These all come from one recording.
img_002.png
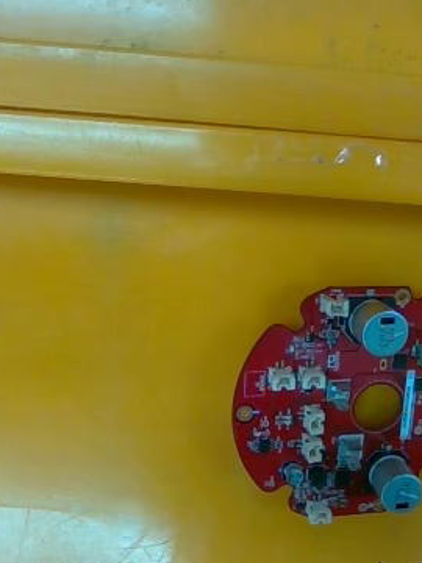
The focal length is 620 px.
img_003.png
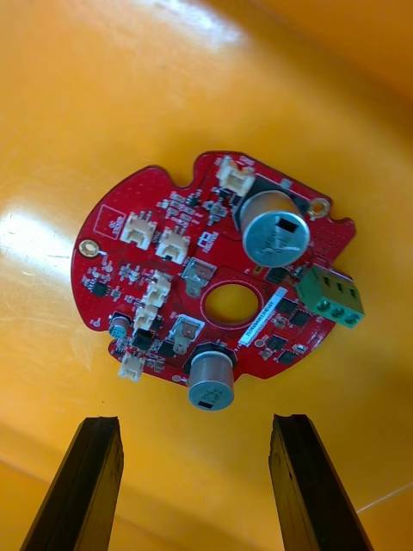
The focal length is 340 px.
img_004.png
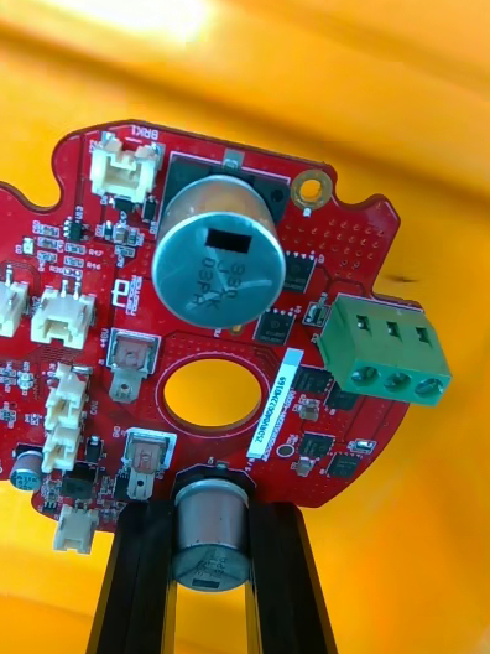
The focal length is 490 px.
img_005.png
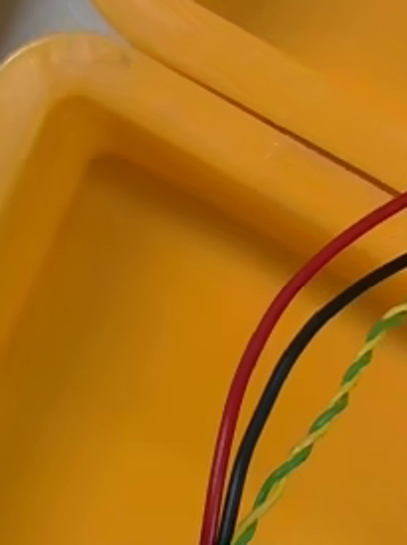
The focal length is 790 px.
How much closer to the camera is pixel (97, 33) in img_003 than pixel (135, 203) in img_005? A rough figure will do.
17 centimetres

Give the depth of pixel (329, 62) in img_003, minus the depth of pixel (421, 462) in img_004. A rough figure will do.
-12 centimetres

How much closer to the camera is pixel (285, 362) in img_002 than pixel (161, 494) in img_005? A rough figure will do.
5 centimetres

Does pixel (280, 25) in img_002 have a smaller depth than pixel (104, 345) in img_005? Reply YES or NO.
YES

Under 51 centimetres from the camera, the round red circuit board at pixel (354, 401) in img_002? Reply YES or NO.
YES

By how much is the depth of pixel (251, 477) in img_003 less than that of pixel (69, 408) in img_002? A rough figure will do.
6 centimetres

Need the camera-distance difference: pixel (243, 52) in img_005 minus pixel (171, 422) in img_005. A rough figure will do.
-7 centimetres

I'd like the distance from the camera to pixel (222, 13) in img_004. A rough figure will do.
12 centimetres

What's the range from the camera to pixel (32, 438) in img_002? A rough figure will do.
23 centimetres

